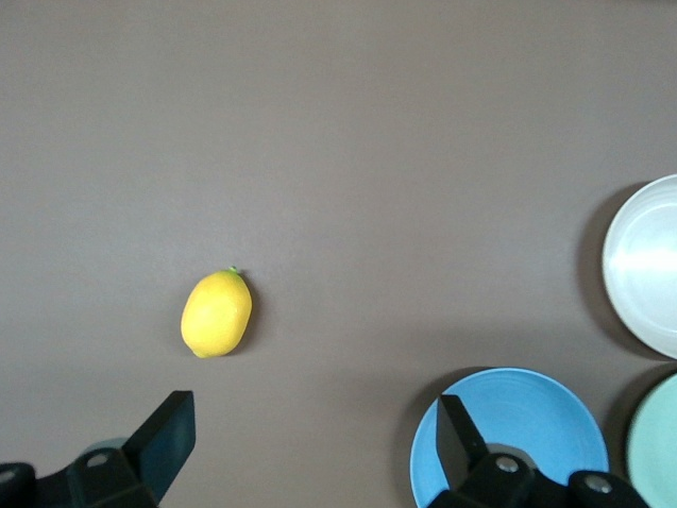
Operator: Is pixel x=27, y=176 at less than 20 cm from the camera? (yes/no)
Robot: no
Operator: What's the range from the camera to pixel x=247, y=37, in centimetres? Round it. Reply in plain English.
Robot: Roughly 47 cm from the viewpoint.
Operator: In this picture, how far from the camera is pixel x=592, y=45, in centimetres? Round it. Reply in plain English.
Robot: The depth is 47 cm.
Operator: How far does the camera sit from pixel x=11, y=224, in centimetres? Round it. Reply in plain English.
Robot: The camera is 45 cm from pixel x=11, y=224.
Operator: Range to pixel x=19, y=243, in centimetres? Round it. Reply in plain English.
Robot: 45 cm from the camera.
